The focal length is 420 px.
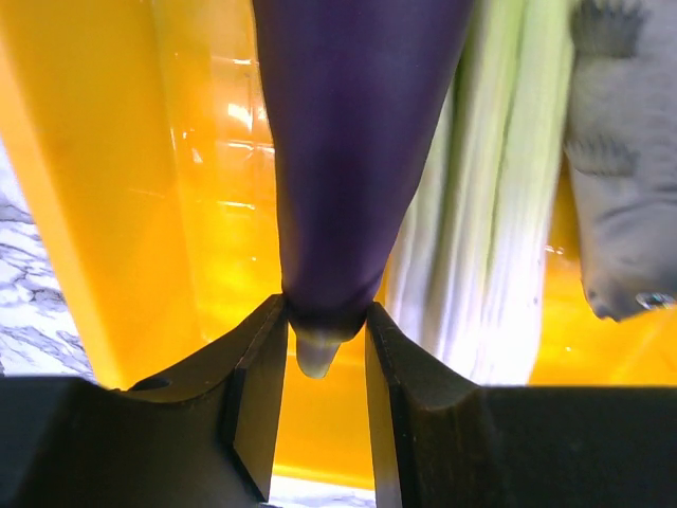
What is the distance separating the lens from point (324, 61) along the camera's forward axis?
0.082 meters

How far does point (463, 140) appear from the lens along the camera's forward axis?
123mm

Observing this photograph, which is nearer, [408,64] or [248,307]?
[408,64]

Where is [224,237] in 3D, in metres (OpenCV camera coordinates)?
(-0.052, -0.010, 0.185)

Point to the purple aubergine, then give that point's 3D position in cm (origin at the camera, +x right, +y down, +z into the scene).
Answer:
(349, 159), at (0.2, -2.3, 9.7)

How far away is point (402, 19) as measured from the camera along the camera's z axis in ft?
0.249

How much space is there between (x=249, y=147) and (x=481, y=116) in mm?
86

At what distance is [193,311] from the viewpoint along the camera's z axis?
206 mm

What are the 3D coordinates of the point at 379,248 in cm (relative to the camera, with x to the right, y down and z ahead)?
(1.1, -0.3, 12.1)

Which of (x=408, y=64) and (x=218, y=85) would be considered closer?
(x=408, y=64)

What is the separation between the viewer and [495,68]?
112mm

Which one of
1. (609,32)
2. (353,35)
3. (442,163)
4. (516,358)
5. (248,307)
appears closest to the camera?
(353,35)

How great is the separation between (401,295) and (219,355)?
82mm

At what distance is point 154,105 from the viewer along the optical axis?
0.480ft

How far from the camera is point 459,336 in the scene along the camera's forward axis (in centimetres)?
15.2

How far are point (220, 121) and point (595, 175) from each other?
0.128m

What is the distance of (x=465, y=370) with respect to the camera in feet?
0.518

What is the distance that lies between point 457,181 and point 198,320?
0.149m
